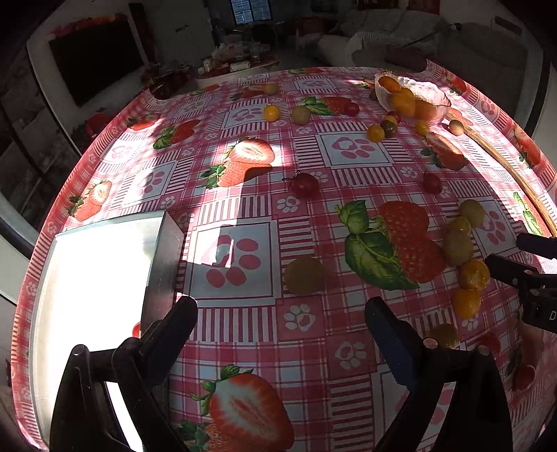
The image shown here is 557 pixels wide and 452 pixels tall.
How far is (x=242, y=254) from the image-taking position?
0.158 m

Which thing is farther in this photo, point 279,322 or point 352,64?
point 352,64

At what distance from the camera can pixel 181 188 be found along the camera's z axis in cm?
21.1

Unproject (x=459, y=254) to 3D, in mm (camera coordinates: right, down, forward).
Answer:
(127, 12, 114)

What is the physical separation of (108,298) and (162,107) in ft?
1.579

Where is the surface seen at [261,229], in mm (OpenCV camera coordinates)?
(-15, -6, 167)

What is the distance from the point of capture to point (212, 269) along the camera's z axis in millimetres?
154

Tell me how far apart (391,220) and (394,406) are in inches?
5.36

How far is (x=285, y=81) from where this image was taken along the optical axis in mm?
362

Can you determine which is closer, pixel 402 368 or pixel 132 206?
pixel 402 368

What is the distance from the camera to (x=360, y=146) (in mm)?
210

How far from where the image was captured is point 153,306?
0.116 metres

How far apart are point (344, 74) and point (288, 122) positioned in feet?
0.932

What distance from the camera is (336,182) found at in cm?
18.4

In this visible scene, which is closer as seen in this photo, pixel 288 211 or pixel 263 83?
pixel 288 211

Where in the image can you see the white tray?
(45, 278)

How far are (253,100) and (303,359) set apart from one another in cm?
37.5

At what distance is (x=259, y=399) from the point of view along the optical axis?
0.334 feet
